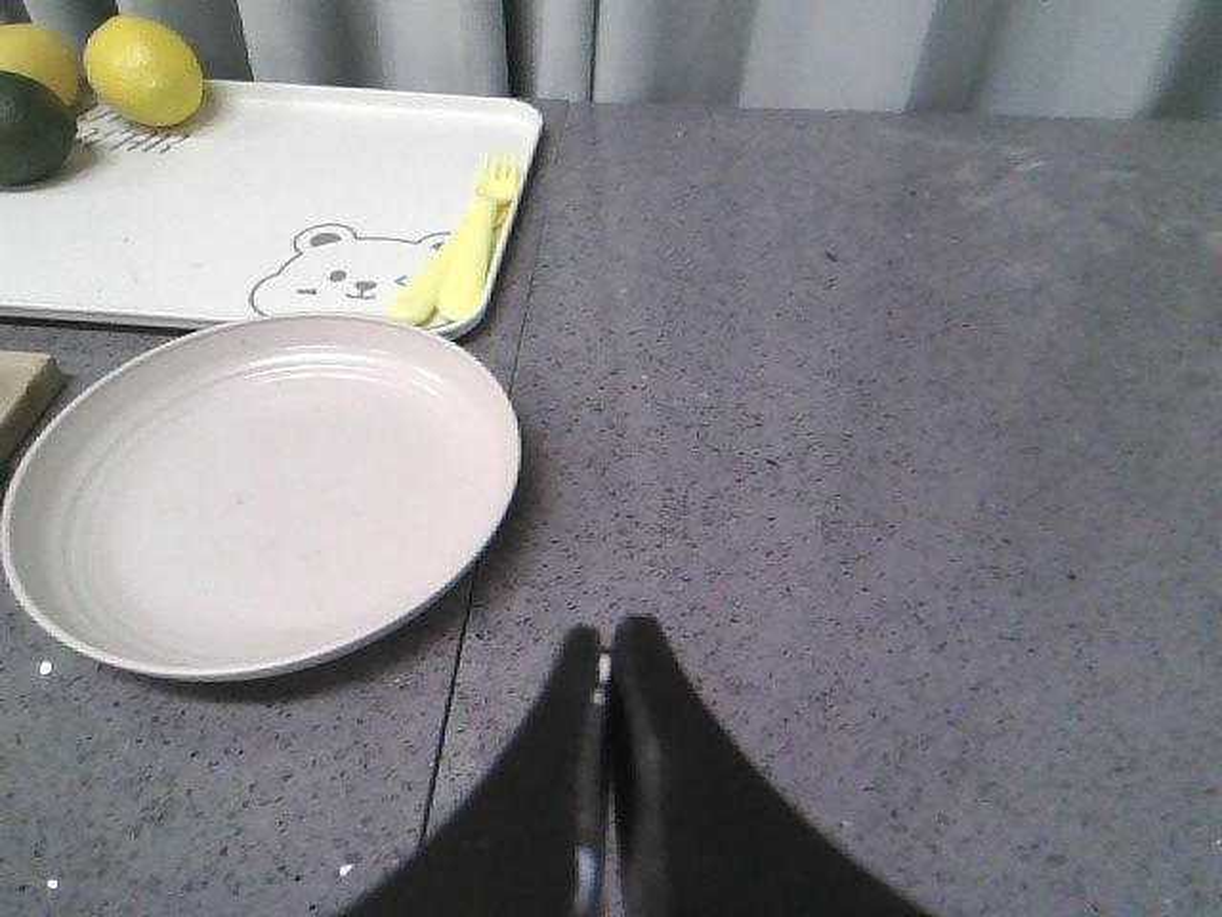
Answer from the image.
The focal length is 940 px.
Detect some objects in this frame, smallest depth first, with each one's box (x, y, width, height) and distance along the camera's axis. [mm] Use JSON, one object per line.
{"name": "white oval plate", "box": [0, 315, 519, 365], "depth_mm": 404}
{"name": "white tray", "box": [0, 80, 542, 249], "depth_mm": 574}
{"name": "yellow plastic fork", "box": [437, 153, 84, 168], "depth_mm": 579}
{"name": "yellow lemon", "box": [84, 15, 120, 113], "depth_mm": 591}
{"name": "yellow lemon", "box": [0, 23, 80, 84], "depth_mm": 601}

